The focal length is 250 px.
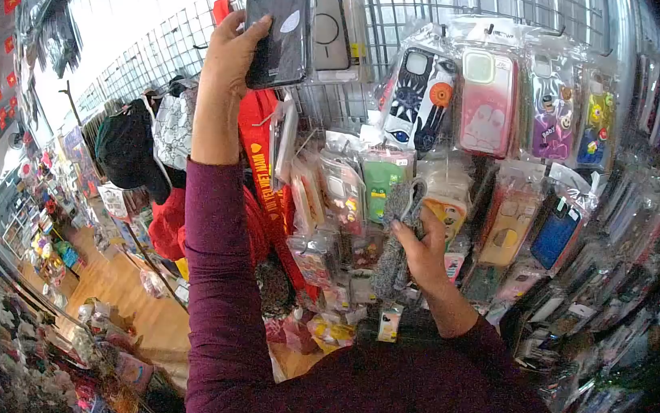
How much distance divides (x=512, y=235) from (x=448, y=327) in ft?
0.671

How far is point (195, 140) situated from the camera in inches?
8.61

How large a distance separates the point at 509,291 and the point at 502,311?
0.519 feet

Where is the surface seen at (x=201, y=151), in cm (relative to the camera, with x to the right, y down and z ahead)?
(-13.0, -5.5, 22.2)

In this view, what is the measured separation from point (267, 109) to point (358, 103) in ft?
0.641

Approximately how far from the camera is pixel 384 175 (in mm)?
427

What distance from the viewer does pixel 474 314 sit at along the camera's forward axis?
1.008ft

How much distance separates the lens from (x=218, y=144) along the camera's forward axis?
0.230 m

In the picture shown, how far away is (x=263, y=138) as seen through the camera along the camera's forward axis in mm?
534

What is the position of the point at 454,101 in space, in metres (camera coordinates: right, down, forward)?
(0.176, -0.145, 0.292)

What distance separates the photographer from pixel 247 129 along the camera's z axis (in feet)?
1.694

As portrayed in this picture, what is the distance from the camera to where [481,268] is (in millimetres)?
503

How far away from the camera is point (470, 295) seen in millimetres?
578

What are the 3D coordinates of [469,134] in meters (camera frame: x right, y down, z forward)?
(0.204, -0.102, 0.306)

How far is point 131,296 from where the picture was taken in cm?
190.4
